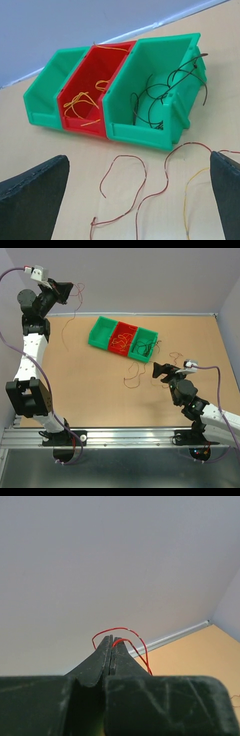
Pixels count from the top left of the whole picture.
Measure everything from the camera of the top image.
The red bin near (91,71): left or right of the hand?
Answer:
left
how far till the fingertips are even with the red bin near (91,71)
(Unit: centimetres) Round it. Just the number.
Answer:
33
